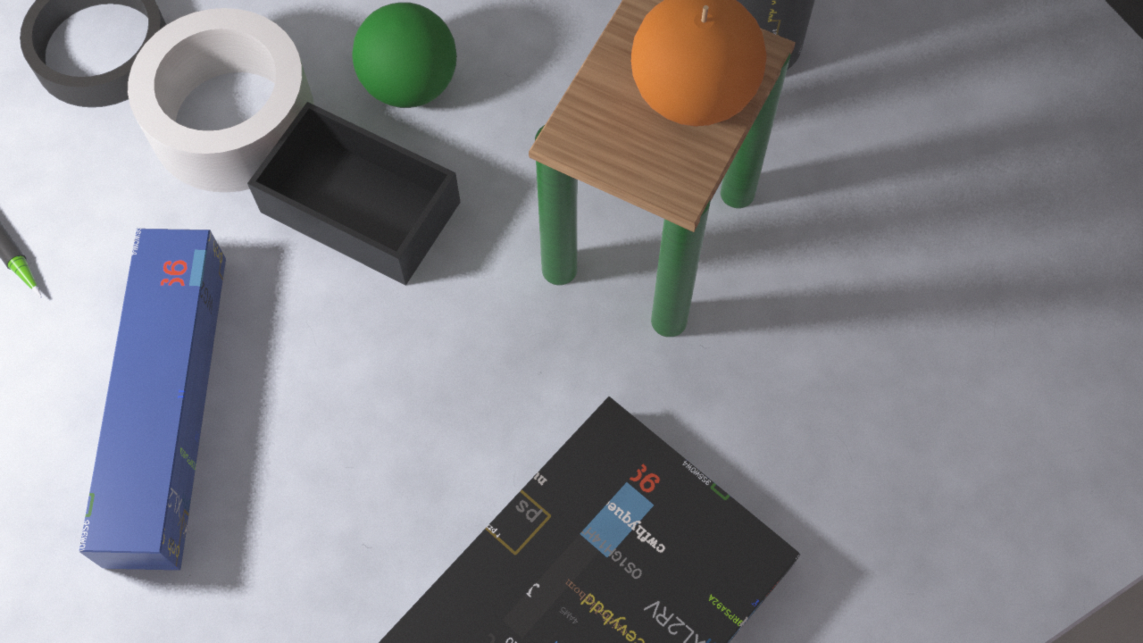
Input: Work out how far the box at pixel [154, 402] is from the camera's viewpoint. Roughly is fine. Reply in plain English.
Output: 29 inches or so.
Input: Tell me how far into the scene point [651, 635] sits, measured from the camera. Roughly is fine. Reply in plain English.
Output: 28 inches.
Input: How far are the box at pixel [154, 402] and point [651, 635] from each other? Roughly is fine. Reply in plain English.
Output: Around 12 inches, point to point.
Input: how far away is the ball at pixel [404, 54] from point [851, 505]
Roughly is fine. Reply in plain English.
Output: About 15 inches apart.
